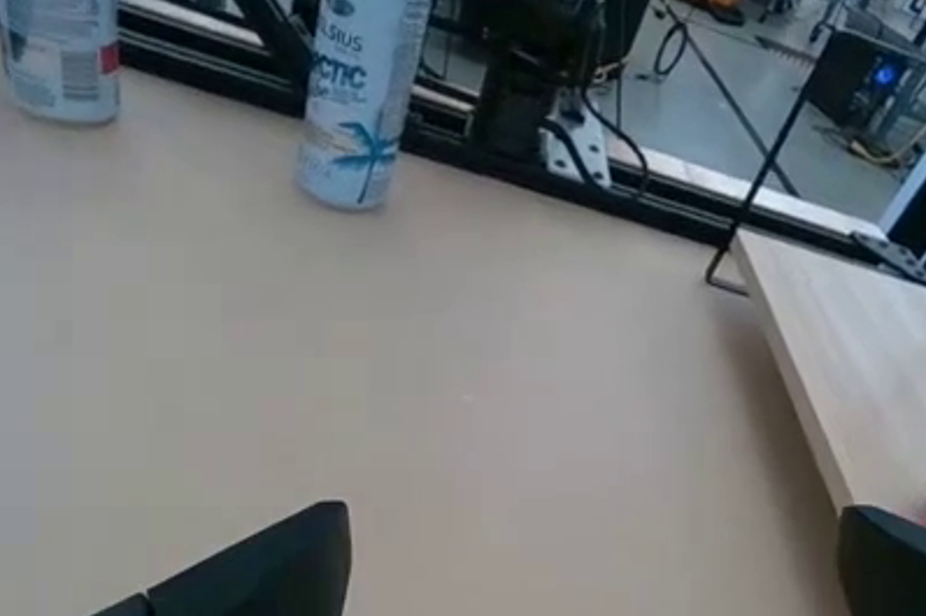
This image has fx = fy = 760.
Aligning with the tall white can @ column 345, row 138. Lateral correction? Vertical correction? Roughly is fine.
left by 12 cm, up by 5 cm

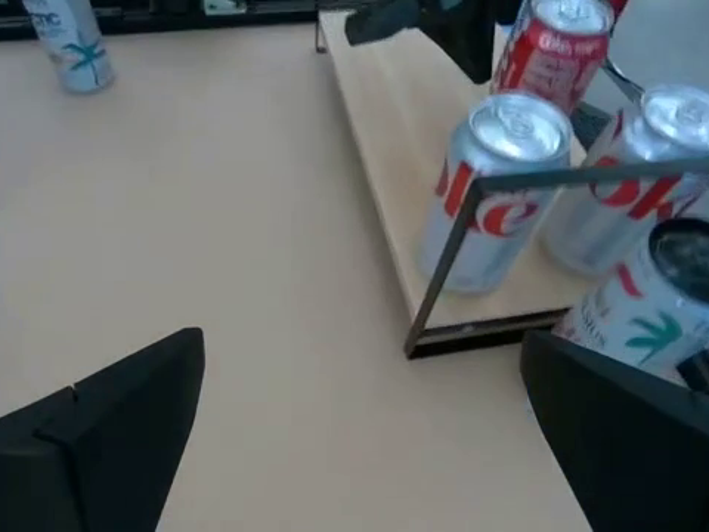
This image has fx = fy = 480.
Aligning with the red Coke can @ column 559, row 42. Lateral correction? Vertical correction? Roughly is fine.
right by 15 cm, up by 9 cm

